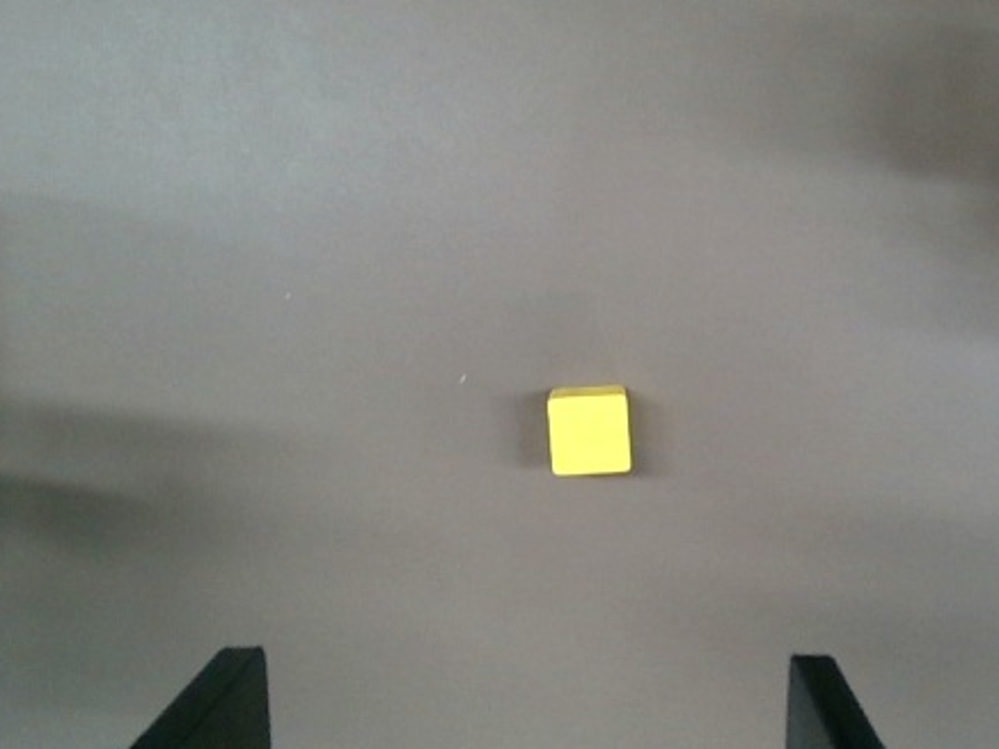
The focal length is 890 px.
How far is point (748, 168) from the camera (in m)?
0.59
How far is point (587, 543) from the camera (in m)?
0.61
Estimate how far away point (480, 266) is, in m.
0.60
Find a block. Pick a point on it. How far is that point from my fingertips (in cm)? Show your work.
Where the fingertips would meet: at (536, 676), depth ≈ 16.4 cm
Block: at (590, 431), depth ≈ 55.8 cm
Ahead = object depth - fingertip depth = 55.8 - 16.4 = 39.4 cm
Right of the fingertips ≈ 0.8 cm
Down from the fingertips ≈ -1.1 cm
Distance = √(ahead² + right² + down²) = √(39.4² + 0.8² + (-1.1)²) = 39.4 cm
